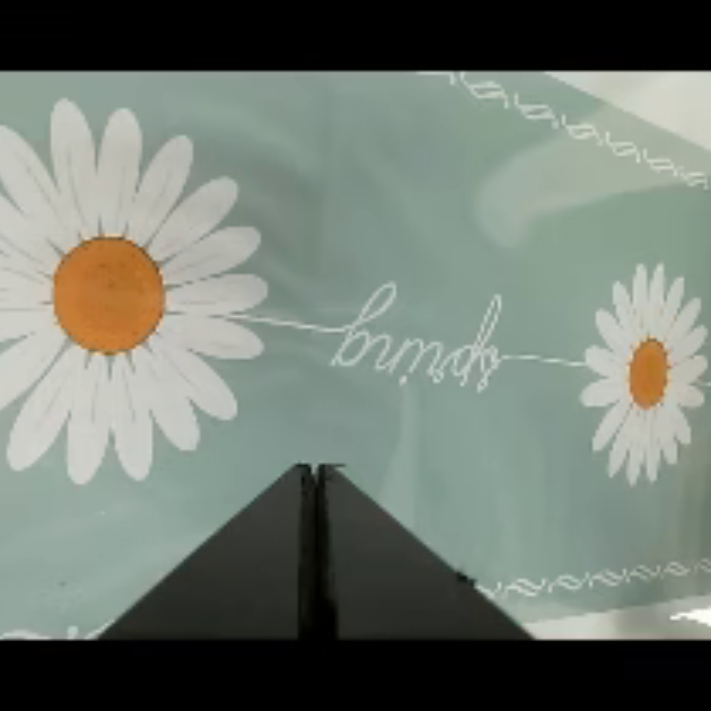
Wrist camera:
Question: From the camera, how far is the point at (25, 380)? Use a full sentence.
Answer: The point at (25, 380) sits 9.7 inches from the camera.

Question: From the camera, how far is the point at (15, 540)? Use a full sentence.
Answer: The point at (15, 540) sits 9.8 inches from the camera.

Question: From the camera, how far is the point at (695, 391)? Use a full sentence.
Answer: The point at (695, 391) sits 19.4 inches from the camera.

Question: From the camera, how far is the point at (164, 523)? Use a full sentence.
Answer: The point at (164, 523) sits 11.1 inches from the camera.

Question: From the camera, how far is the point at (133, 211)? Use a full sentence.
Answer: The point at (133, 211) sits 10.5 inches from the camera.

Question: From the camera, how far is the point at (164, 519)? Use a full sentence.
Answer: The point at (164, 519) sits 11.0 inches from the camera.

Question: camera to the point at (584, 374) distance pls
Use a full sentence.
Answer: The point at (584, 374) is at a depth of 16.6 inches.

